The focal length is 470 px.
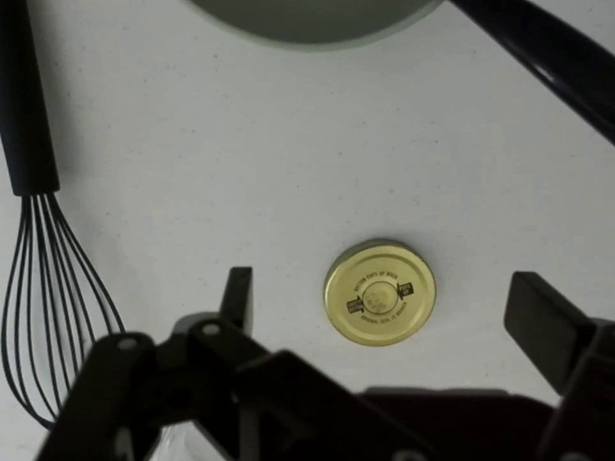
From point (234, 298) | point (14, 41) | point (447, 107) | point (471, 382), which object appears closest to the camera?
point (234, 298)

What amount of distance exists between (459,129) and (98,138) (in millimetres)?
195

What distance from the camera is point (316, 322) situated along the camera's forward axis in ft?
0.949

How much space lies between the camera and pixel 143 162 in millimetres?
254

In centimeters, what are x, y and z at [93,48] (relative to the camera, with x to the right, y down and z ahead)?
(-10.7, -9.1, 23.5)

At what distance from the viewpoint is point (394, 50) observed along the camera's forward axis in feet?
0.809

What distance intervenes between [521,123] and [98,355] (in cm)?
24.6

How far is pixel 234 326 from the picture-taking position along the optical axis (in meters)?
0.117

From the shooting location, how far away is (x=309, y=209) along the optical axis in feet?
0.881

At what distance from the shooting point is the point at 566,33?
0.146 meters

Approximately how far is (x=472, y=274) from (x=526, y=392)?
97 millimetres

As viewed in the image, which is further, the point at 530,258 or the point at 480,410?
the point at 530,258

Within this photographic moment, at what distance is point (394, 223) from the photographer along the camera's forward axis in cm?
27.5

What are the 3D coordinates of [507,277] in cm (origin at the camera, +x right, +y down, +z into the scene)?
(12.2, 2.9, 29.0)

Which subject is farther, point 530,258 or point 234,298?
point 530,258

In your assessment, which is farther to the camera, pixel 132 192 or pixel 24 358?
pixel 24 358

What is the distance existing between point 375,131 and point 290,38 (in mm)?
95

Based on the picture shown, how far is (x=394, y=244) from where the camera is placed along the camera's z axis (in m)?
0.274

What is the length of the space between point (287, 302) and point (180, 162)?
0.338ft

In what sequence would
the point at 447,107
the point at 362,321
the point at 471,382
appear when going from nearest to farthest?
the point at 447,107
the point at 362,321
the point at 471,382

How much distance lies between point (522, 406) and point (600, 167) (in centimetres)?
23.1

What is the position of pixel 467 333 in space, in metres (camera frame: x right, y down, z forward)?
(0.101, 0.065, 0.299)

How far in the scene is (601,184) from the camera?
0.907 feet
